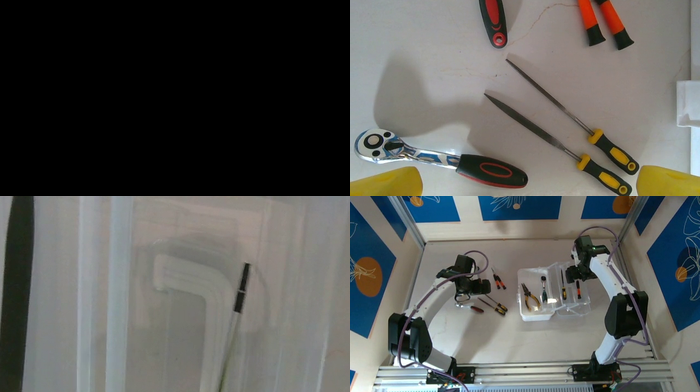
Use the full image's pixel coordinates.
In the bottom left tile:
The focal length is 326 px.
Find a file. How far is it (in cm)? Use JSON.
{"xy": [14, 303], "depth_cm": 20.2}
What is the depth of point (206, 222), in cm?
20.4
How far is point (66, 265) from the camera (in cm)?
20.2
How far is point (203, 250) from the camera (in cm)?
20.7
